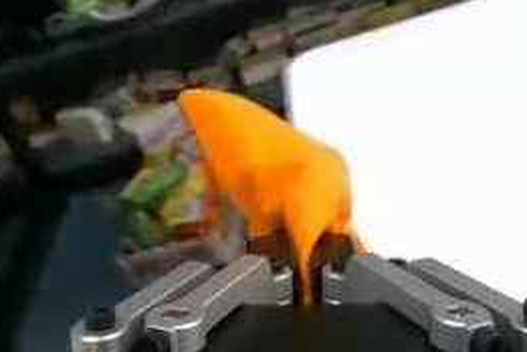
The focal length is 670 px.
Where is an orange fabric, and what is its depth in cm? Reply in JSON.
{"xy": [281, 172], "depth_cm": 25.1}
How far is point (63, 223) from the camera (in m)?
2.04
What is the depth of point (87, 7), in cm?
175.9
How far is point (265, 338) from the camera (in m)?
0.17
